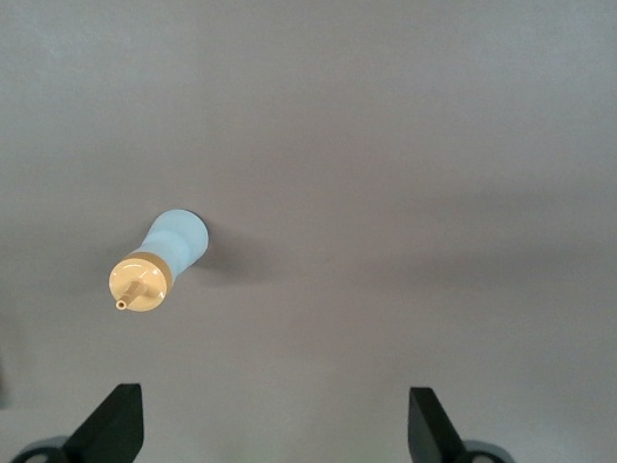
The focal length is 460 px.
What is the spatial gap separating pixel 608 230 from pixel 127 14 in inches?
24.95

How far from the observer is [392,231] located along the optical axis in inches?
22.42

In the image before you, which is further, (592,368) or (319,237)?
(592,368)

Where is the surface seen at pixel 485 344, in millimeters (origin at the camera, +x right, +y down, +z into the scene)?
(241, 154, 616)

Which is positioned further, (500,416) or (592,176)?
(500,416)

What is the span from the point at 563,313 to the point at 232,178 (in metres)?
0.472

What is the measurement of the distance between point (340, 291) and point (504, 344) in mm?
241

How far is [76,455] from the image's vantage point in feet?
0.369

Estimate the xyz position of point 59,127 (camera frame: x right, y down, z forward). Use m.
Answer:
(-0.291, -0.122, 0.527)

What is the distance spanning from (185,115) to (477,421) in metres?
0.578

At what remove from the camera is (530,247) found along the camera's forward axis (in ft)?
1.901

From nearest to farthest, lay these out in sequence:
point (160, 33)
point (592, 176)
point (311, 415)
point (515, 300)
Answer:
point (160, 33), point (592, 176), point (515, 300), point (311, 415)

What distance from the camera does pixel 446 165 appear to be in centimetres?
54.8

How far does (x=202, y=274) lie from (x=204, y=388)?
0.170 m

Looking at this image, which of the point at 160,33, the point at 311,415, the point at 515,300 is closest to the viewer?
the point at 160,33

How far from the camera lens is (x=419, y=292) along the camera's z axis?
59.3 centimetres

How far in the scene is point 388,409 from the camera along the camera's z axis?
2.112 ft

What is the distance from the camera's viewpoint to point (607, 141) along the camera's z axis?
54.3 centimetres

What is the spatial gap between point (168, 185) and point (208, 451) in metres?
0.393

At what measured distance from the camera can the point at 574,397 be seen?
0.644m

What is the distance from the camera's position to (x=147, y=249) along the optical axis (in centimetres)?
43.8

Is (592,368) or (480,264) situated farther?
(592,368)

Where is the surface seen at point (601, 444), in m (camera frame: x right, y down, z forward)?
(0.435, 0.318, 0.668)
